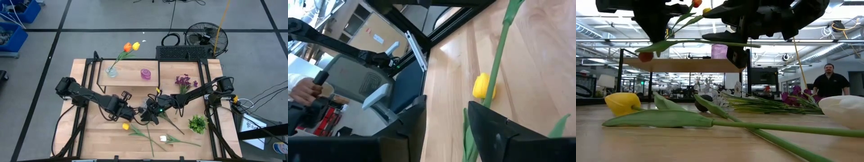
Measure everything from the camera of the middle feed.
From the camera's point of view, which is nearer: the spot at pixel 510,88 or the spot at pixel 446,54?
spot at pixel 510,88

From the camera's point of view, which is nearer: the spot at pixel 324,38 or the spot at pixel 571,79?
spot at pixel 571,79

From the camera's point of view, which is nearer: the spot at pixel 330,24 or the spot at pixel 553,37?
spot at pixel 553,37

Can you tell how far the spot at pixel 540,30 is from the camera? (Unit: cm) Digits only.
25.2

how far is the spot at pixel 553,37 from the spot at pixel 510,88 in real life
(Unit: cm) Digits only.
10.5

Determine the distance from the spot at pixel 324,38 to the spot at pixel 571,79. (Unit: cm) Digits only.
73.0

